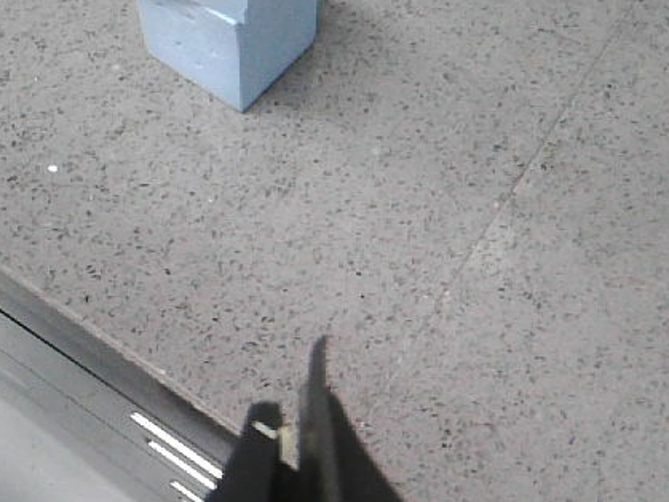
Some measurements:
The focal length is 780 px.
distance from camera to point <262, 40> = 344 mm
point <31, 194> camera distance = 342 mm
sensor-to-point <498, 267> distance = 341 mm
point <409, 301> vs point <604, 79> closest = point <409, 301>
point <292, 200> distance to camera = 350 mm
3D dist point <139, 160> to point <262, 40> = 77 mm
